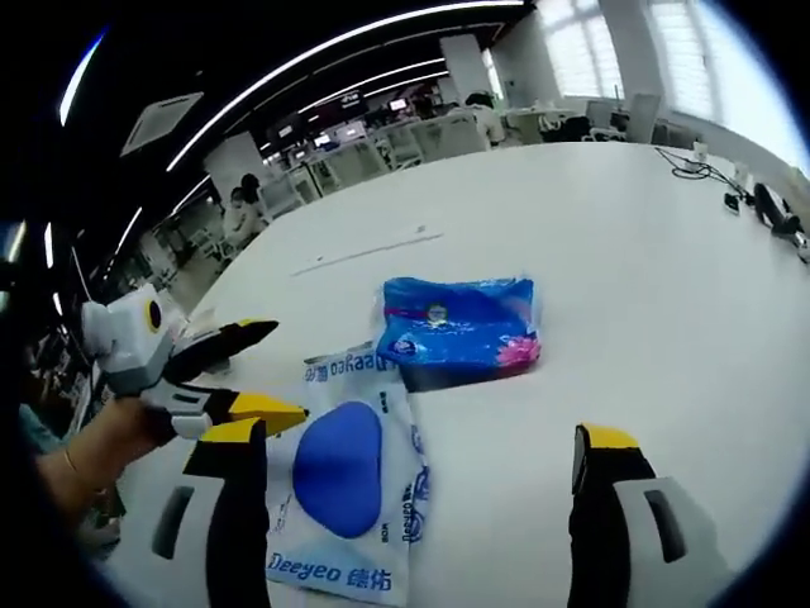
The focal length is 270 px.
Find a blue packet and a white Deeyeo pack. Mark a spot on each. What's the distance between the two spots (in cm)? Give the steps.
Blue packet: at (460, 329), depth ≈ 22.4 cm
White Deeyeo pack: at (341, 488), depth ≈ 15.5 cm
Difference in the image plane ≈ 14.3 cm
Depth difference = 22.4 - 15.5 = 6.9 cm
Total distance = √(difference in the image plane² + depth difference²) = √(14.3² + 6.9²) = 15.9 cm
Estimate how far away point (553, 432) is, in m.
0.154
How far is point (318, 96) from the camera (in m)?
4.003
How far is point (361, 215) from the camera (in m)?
0.599
